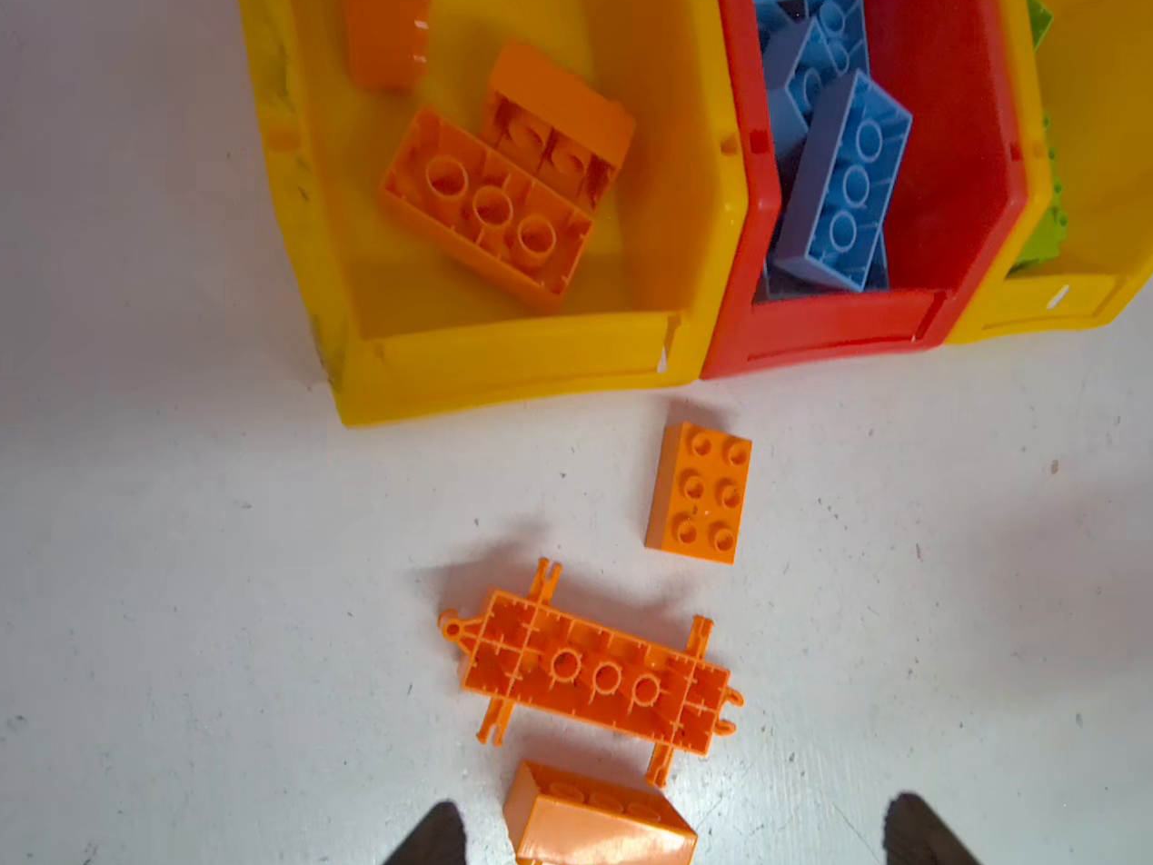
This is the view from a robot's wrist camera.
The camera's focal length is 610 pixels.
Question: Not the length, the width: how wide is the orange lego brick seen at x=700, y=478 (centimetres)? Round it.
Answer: about 4 centimetres

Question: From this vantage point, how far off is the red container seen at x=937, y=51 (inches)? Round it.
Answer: about 9 inches

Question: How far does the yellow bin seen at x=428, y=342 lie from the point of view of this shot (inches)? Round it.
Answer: about 7 inches

